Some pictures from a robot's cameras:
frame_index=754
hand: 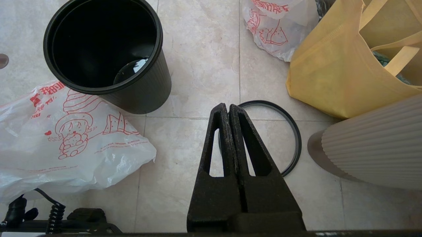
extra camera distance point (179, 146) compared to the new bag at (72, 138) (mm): 105
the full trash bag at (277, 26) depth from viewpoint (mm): 644
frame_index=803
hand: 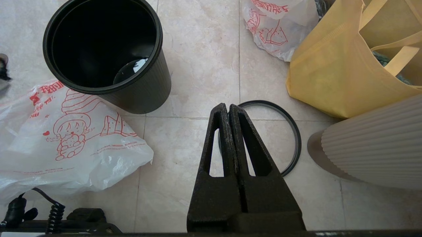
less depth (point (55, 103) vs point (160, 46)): point (160, 46)
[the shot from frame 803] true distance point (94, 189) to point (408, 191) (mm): 905
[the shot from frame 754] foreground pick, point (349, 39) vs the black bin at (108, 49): point (349, 39)
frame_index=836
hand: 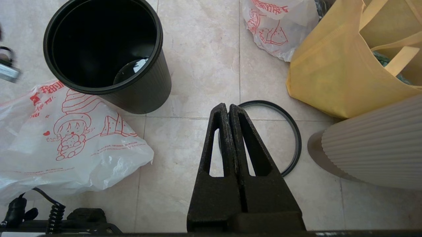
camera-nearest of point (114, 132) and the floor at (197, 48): point (114, 132)
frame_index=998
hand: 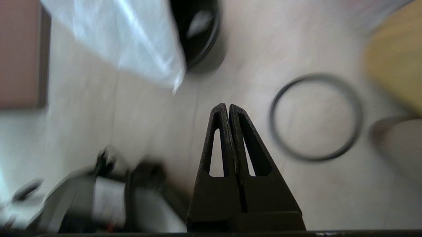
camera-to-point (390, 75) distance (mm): 485
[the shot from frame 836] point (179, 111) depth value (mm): 680
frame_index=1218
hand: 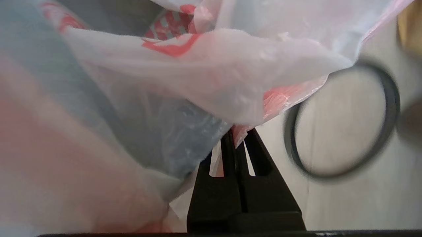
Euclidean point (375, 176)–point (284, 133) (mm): 315
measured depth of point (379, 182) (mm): 526
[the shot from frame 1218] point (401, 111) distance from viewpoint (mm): 451
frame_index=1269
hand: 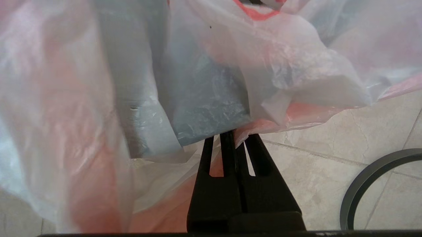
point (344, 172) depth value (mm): 378
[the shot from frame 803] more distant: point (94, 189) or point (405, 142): point (94, 189)
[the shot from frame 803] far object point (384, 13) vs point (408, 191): point (408, 191)
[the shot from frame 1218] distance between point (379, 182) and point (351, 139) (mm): 188
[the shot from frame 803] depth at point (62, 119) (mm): 576
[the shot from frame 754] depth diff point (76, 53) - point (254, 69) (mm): -177
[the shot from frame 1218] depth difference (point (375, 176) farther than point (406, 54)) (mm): 107
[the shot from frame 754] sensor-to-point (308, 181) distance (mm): 642
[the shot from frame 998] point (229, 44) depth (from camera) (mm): 645
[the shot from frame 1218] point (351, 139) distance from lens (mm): 448
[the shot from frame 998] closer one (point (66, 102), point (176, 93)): point (176, 93)
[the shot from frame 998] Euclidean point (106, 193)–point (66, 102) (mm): 496
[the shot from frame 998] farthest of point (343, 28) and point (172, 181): point (172, 181)
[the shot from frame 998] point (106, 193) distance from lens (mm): 512
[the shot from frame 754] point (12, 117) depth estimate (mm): 587
